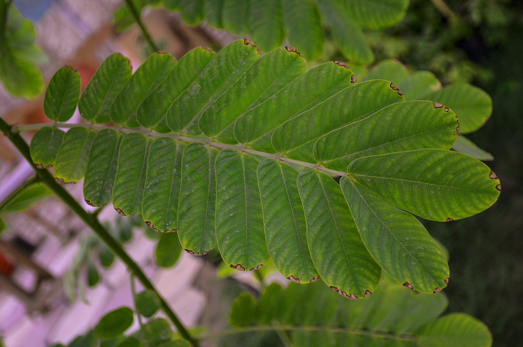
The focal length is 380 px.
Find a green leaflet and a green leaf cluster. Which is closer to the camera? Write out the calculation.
Green leaflet: at (430, 182), depth ≈ 22.9 cm
Green leaf cluster: at (275, 165), depth ≈ 26.6 cm
Compare the depths: 22.9 < 26.6
Closer: green leaflet
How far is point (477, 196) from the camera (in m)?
0.222
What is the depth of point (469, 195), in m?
0.223
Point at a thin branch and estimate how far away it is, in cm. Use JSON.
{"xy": [180, 138], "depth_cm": 29.8}
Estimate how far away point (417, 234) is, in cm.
23.4
